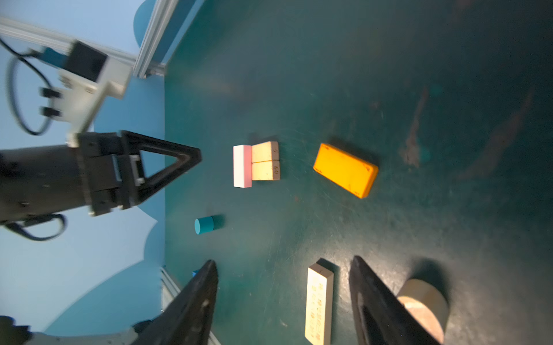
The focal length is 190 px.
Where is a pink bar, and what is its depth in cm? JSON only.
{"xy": [242, 166], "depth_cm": 28.6}
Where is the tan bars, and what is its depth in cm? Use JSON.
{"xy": [264, 157], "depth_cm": 27.3}
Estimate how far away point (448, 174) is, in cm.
14.1
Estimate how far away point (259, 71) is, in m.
0.306
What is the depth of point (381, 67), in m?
0.174
